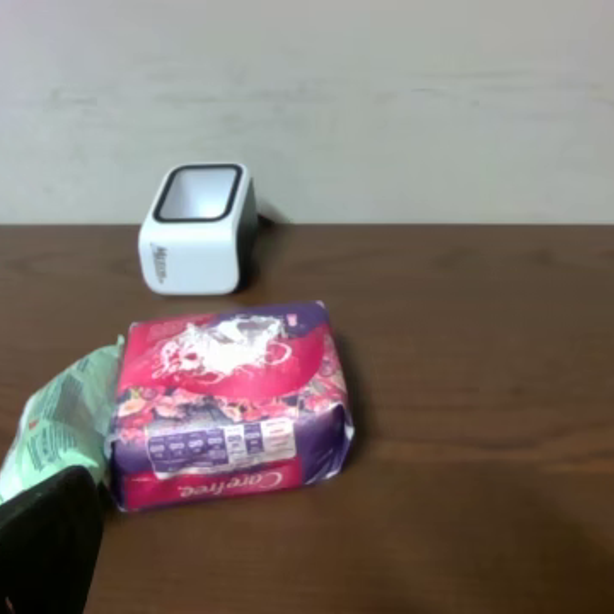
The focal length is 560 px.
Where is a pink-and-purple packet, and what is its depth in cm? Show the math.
Position in the image: (231, 420)
Endpoints: (112, 420), (344, 386)
Size in the image = sqrt((344 - 112)^2 + (420 - 386)^2) = 234 px
Actual size: about 12.0 cm
Distance from the camera = focal length * actual size / size in the image = 560 * 12.0 / 234 = 28.7 cm
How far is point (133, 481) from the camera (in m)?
0.282
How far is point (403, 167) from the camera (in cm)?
57.3
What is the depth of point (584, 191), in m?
0.566
